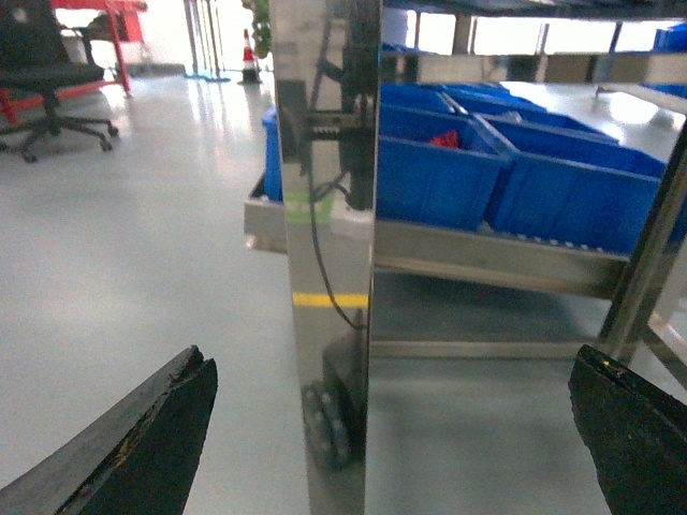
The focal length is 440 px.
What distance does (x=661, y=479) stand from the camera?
0.074 m

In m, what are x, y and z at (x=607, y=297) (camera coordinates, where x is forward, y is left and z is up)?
(0.935, -0.555, -0.067)

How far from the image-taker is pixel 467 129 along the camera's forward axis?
1.088m

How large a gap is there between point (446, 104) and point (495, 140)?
0.478 m

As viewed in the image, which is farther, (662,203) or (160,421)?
(662,203)

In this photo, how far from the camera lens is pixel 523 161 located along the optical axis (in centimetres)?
82.4

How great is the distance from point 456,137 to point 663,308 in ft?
1.942

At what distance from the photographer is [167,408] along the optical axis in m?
0.078

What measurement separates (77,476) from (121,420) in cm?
1.1

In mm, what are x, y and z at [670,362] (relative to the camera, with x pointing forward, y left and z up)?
(756, -562, -168)

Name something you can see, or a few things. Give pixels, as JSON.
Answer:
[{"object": "polished steel post", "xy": [327, 259]}, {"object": "black office chair", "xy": [48, 64]}]

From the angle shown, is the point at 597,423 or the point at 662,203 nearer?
the point at 597,423

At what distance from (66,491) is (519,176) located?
2.926ft

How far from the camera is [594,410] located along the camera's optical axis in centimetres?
9.1

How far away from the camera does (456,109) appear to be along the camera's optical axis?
4.136 ft

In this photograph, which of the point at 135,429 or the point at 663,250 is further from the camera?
the point at 663,250

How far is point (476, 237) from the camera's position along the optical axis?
0.859 metres

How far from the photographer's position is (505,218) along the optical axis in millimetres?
901
